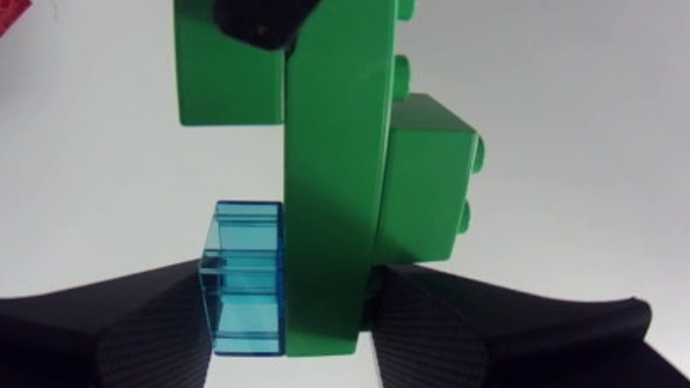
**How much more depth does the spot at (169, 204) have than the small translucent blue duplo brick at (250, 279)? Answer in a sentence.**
From the viewpoint, the spot at (169, 204) is farther than the small translucent blue duplo brick at (250, 279) by approximately 6.6 inches.

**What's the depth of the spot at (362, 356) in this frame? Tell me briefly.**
The spot at (362, 356) sits 25.8 inches from the camera.

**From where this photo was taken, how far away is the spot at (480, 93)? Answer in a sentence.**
From the lens, the spot at (480, 93) is about 25.2 inches away.

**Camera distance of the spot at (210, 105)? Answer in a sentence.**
From the viewpoint of this photo, the spot at (210, 105) is 3.4 inches away.

